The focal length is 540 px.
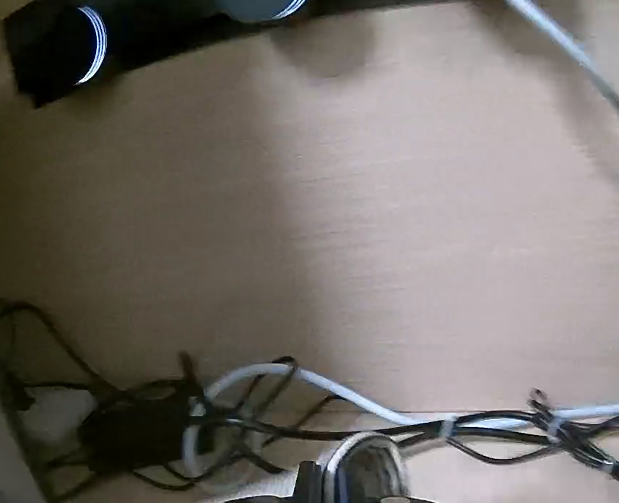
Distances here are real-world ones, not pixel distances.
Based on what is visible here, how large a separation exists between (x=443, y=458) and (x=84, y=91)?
364 mm

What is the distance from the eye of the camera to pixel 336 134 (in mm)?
333

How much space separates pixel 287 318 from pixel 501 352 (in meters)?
0.149

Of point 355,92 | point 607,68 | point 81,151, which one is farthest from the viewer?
point 81,151

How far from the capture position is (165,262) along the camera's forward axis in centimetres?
40.0

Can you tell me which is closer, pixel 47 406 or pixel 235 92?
pixel 235 92

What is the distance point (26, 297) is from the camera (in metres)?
0.461

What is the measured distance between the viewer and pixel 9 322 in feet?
1.577

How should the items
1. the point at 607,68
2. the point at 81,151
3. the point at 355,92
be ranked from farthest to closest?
1. the point at 81,151
2. the point at 355,92
3. the point at 607,68

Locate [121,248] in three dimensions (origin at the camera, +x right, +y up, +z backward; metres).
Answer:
(-0.145, 0.006, -0.408)

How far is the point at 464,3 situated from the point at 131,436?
1.251 ft

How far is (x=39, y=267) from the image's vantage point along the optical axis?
1.454 ft

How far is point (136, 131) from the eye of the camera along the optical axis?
372mm

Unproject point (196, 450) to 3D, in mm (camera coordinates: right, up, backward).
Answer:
(-75, -128, -337)

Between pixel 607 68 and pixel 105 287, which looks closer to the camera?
pixel 607 68

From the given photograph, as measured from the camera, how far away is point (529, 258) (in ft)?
1.053

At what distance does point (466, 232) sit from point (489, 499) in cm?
16.4

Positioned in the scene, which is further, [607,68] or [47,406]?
[47,406]

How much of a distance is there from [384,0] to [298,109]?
0.086 meters

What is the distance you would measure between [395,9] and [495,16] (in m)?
0.057

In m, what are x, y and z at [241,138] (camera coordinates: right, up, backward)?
(-0.044, 0.074, -0.351)

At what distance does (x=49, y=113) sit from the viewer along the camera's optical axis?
38.8 cm

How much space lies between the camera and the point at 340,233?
35.3 cm
